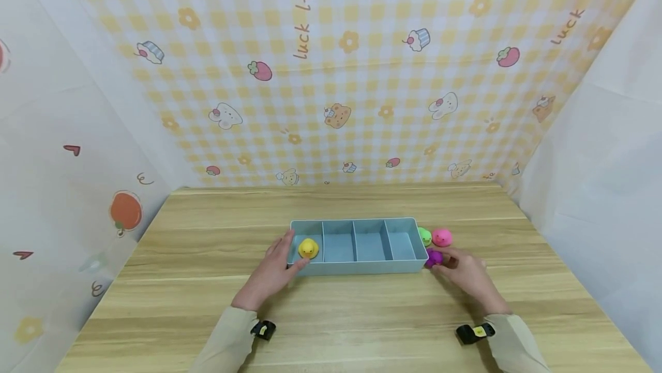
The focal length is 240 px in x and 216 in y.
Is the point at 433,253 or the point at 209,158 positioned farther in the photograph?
the point at 209,158

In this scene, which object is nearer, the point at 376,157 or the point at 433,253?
the point at 433,253

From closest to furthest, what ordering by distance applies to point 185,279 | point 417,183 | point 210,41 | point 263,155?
point 210,41 → point 185,279 → point 263,155 → point 417,183

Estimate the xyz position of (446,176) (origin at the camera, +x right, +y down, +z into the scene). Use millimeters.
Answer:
(343, -34, 737)

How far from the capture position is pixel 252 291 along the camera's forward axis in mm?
410

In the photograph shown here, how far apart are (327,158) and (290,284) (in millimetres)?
358

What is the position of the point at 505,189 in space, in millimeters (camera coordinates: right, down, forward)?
(510, 10, 719)

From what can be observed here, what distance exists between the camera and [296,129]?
58.5cm

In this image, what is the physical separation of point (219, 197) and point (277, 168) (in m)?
0.196

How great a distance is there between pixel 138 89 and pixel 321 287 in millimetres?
596

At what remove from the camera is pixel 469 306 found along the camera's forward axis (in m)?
0.476

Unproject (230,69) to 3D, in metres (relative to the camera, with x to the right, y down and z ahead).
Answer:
(-0.207, -0.256, 0.477)

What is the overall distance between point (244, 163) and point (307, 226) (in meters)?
0.262

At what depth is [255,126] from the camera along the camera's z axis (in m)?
0.577

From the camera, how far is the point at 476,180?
750 mm

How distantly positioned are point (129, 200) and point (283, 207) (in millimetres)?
378

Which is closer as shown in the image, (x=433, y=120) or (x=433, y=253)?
(x=433, y=253)

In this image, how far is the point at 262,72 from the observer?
18.95 inches

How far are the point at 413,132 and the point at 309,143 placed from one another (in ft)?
0.872

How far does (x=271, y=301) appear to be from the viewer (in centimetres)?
47.8

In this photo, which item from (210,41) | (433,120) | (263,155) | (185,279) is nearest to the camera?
(210,41)

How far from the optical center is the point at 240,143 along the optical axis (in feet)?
2.009

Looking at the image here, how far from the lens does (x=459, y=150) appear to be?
669 mm
